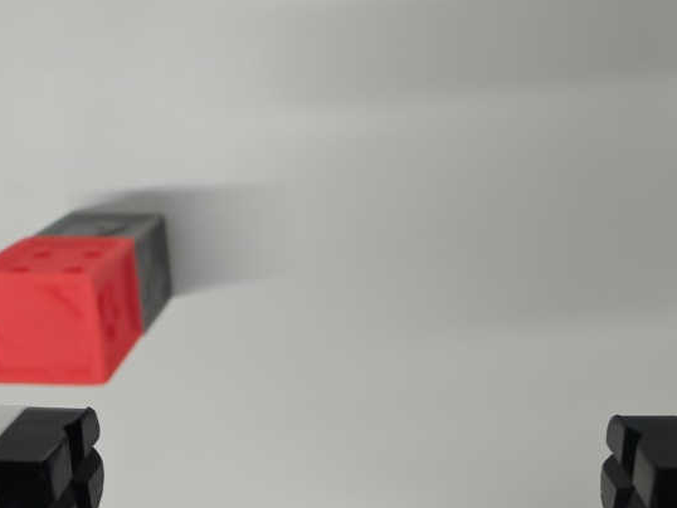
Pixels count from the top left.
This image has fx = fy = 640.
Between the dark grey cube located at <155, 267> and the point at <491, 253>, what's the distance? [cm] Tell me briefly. Just about 19.8 centimetres.
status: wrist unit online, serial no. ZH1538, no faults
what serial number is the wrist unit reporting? The wrist unit's serial number is ZH1538.
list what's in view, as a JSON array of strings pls ["red cube", "dark grey cube", "black gripper fingers", "light grey surface"]
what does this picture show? A red cube sits in front of a dark grey one on a plain light grey surface, with black gripper fingers at the bottom corners.
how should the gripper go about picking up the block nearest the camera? Open the jaws, line them up with two opposite side faces, and close gently without knocking the block behind it.
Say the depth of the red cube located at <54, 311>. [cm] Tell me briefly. 28.6 centimetres, roughly.
